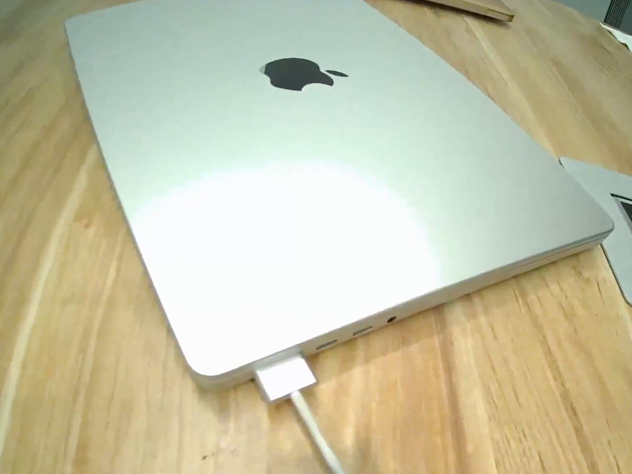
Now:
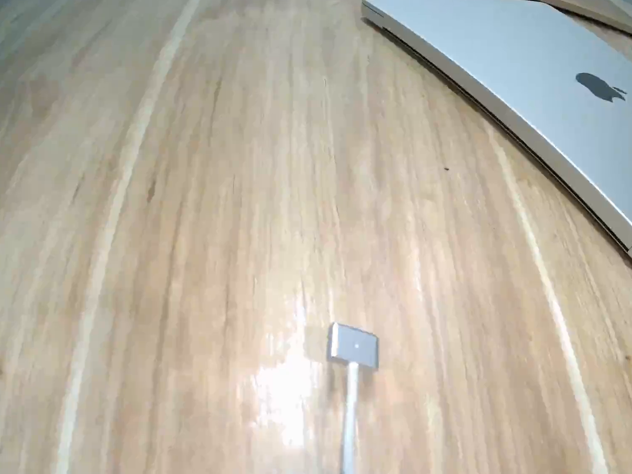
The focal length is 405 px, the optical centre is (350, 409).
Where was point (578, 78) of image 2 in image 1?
[267, 66]
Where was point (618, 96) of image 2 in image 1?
[322, 81]
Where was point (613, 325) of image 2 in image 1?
[82, 426]
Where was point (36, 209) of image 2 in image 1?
out of view
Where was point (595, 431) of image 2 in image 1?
out of view
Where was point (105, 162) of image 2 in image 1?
out of view
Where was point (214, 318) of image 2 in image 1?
out of view
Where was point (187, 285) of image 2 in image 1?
out of view
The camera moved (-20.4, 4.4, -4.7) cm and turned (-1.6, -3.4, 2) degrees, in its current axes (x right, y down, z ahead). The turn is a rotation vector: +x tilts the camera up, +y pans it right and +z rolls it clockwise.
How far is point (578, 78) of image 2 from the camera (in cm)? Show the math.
In image 1: (267, 66)
Lens distortion: too large to triangulate
Depth ≈ 24.3 cm
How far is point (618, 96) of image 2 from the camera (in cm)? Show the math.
In image 1: (322, 81)
Lens distortion: too large to triangulate
Depth ≈ 24.3 cm
